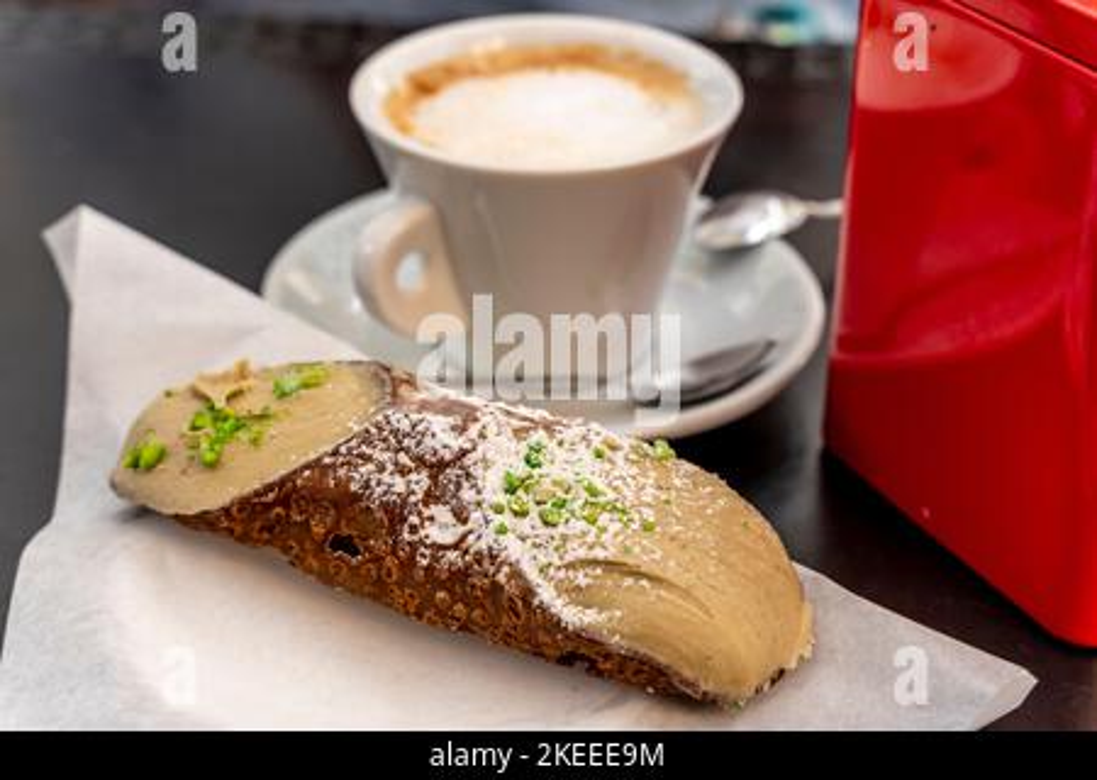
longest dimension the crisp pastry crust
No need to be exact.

14 cm

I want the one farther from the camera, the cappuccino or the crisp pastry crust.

the cappuccino

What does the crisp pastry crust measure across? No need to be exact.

5 cm

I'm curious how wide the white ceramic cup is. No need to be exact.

10 cm

